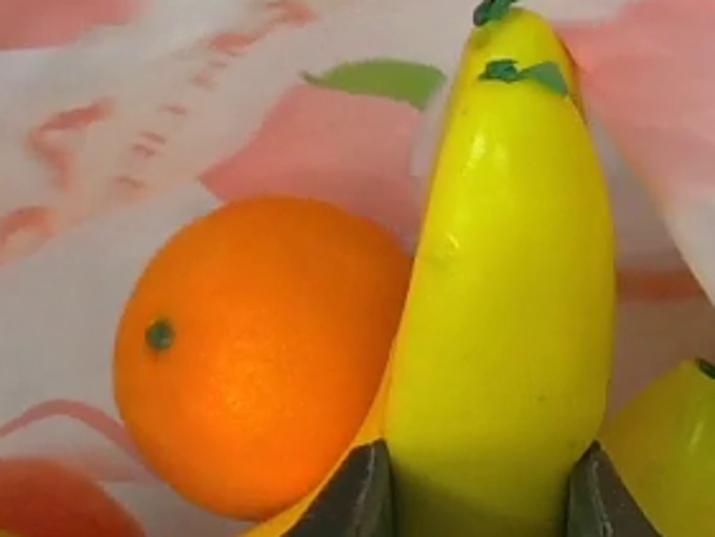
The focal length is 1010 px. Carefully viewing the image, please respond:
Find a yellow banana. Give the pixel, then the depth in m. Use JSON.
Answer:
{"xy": [510, 235], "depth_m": 0.124}

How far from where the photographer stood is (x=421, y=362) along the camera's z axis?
13.3 cm

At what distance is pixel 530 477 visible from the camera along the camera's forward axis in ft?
0.426

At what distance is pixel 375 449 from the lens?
14.0cm

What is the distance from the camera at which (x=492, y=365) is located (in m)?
0.126

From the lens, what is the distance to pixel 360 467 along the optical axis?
0.428ft

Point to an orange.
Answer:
(255, 352)

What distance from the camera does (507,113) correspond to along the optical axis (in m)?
0.126

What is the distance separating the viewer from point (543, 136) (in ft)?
0.409
